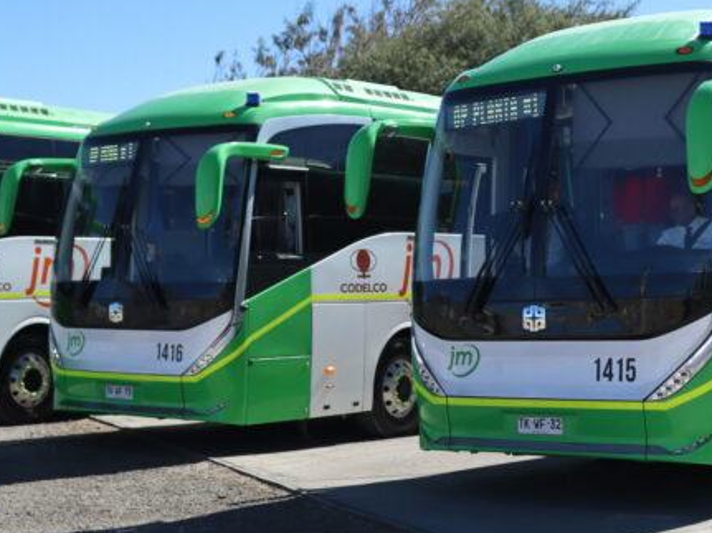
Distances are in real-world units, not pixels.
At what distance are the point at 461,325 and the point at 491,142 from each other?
52.0 inches

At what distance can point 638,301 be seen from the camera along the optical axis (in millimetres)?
9535

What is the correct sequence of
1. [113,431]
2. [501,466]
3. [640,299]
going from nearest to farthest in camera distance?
[640,299]
[501,466]
[113,431]

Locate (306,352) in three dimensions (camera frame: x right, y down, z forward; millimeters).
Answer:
(-461, 802, 13897)

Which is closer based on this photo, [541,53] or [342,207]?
[541,53]

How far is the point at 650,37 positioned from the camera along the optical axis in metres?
10.1

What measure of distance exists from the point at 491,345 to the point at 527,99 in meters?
1.75

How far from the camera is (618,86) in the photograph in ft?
32.7

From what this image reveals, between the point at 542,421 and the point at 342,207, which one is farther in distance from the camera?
the point at 342,207

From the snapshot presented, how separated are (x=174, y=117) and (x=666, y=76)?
539 cm

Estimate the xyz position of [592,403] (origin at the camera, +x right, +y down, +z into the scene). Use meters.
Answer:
(1.55, 0.90, 9.65)

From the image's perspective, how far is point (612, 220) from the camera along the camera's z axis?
9.72 meters

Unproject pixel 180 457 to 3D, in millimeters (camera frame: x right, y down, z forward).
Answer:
(-1629, 1787, 13945)

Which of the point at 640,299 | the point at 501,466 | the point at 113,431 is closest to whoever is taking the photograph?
the point at 640,299

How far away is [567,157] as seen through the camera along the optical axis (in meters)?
10.0

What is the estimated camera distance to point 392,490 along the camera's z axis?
1148cm

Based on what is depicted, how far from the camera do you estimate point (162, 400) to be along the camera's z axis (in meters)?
13.3

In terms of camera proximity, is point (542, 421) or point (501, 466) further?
point (501, 466)

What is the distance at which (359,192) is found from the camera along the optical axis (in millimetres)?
11337

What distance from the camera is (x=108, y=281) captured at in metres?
13.7

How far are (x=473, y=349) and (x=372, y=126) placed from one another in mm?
2298

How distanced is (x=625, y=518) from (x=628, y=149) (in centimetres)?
250

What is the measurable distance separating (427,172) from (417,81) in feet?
89.5
